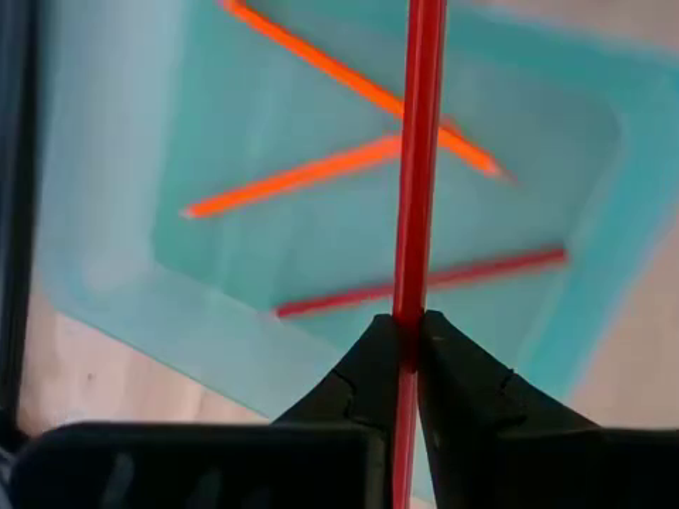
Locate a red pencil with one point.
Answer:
(416, 170)

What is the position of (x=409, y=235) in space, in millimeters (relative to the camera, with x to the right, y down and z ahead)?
(15, -4, 97)

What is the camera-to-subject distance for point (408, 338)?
96 mm

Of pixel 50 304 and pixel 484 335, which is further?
pixel 50 304

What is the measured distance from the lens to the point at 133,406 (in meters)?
0.349

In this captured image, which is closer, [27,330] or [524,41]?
[524,41]

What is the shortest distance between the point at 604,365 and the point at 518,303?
0.050m

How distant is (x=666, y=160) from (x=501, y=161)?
2.64 inches

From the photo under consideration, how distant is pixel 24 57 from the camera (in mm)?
290

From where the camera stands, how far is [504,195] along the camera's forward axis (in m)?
0.212

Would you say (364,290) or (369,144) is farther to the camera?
(364,290)

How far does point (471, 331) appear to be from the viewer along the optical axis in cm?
23.4

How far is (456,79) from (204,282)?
18.9 cm

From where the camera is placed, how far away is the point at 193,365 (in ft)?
1.036

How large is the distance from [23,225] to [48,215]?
0.075ft

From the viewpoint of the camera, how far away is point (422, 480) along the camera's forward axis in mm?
264

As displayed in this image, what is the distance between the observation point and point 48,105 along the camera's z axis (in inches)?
11.88

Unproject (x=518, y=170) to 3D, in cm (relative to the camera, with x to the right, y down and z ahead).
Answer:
(8.2, -3.9, 20.6)

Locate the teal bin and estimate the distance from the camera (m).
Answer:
(642,212), 0.191 m
